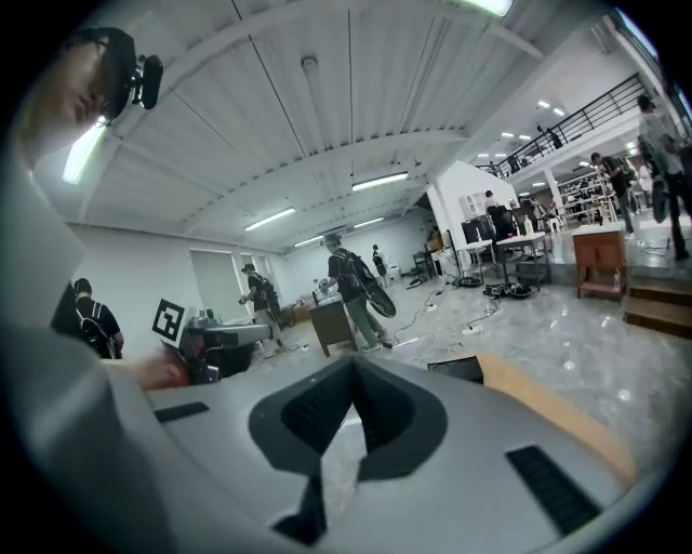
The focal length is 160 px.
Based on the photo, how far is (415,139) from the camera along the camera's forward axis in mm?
2052

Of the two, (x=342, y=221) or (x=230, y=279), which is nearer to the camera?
(x=230, y=279)

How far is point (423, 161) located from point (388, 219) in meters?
2.097

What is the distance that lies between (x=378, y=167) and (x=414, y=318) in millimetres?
2959

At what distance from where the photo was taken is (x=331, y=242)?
1.874m

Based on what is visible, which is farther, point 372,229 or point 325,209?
point 372,229

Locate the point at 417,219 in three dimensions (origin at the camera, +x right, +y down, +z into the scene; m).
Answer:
(2.138, -1.791, 4.922)

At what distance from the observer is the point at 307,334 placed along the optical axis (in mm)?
3248

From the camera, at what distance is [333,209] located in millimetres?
4253

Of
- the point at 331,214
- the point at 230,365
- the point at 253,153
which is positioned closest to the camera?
the point at 230,365

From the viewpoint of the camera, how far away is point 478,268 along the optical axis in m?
3.092

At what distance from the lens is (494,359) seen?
59.9 centimetres

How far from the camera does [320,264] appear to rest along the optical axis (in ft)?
15.294

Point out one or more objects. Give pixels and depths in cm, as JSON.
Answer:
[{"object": "black box", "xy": [456, 369], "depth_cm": 60.1}]

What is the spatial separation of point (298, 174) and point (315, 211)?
184.3 centimetres

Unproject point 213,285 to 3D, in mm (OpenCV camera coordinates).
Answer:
(-3069, 242, 2962)

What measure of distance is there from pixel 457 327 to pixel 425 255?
3338mm

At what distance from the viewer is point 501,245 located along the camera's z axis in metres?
2.111
